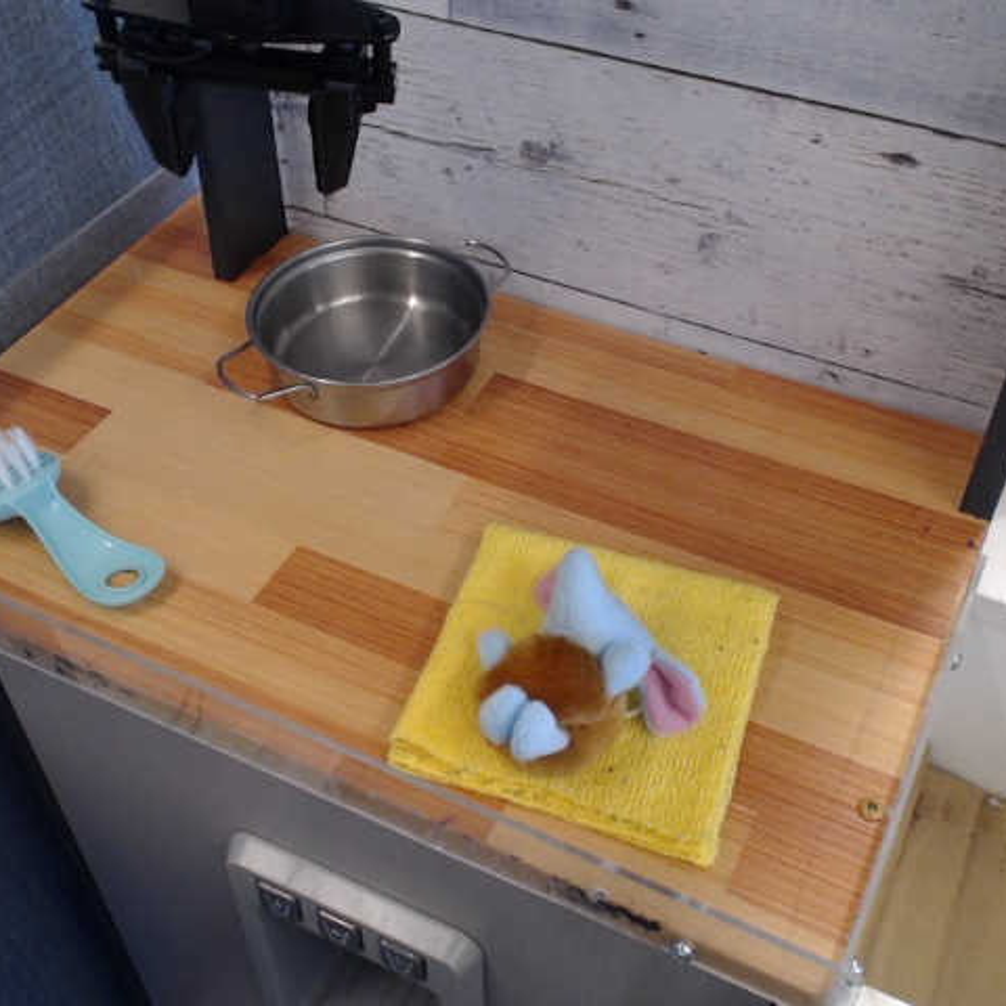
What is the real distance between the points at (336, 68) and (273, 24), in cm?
2.6
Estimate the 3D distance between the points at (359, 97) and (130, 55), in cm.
7.6
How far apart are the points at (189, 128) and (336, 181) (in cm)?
5.9
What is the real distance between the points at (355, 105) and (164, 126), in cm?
6.8
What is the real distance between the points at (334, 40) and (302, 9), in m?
0.017
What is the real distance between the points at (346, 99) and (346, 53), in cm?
1.5
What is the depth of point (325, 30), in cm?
41.6
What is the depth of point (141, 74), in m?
0.425
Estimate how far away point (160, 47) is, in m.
0.433
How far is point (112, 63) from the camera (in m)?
0.434
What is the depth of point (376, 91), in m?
0.436
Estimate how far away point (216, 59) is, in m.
0.431
